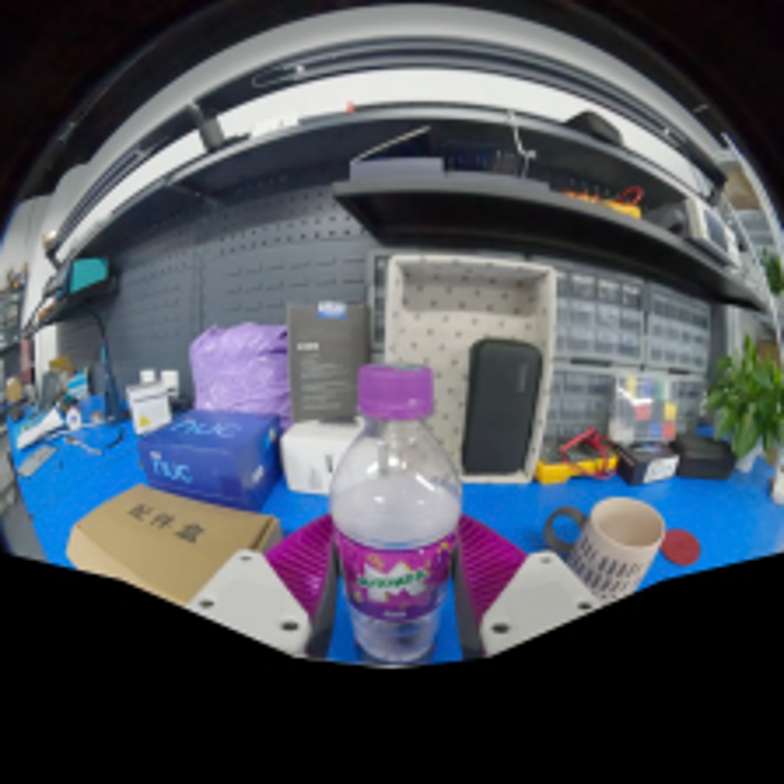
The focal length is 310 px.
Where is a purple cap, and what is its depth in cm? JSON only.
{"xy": [386, 390], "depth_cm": 10.8}
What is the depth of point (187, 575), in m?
0.168
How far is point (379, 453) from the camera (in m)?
0.111
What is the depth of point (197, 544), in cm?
21.3
